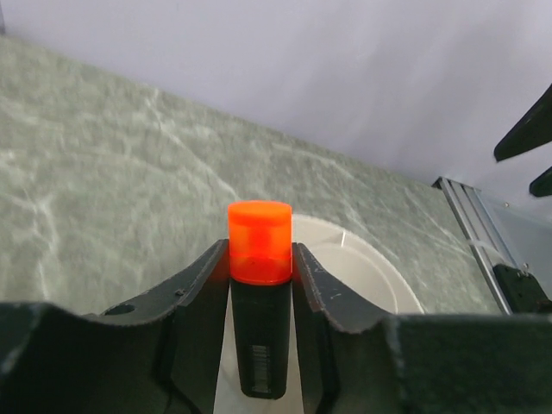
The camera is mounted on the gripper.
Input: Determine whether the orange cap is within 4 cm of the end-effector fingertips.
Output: yes
